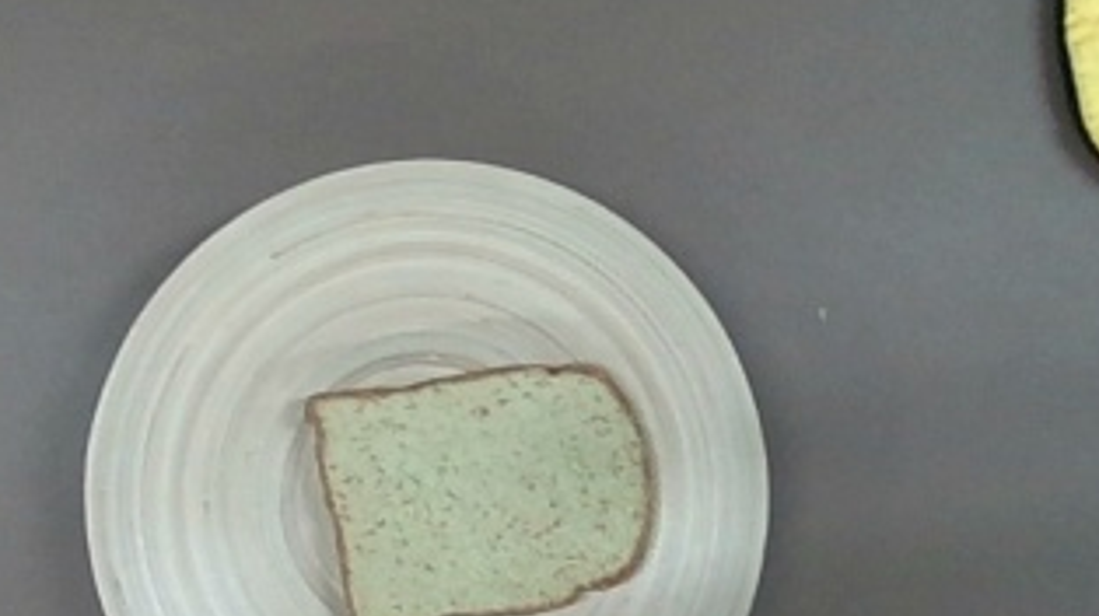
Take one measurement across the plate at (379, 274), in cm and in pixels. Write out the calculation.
Actual size ≈ 30.0 cm
Edges: (89, 502), (764, 502)
Size in pixels = 764 - 89 = 675 px
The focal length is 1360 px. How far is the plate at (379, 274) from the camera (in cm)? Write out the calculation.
Depth = focal length × actual size / size in pixels = 1360 × 30.0 / 675 = 60.4 cm
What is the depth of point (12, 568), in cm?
63.6
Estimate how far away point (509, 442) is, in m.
0.606
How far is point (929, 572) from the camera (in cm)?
64.8
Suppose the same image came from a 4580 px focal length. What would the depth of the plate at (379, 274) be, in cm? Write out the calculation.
Depth = focal length × actual size / size in pixels = 4580 × 30.0 / 675 = 203.6 cm
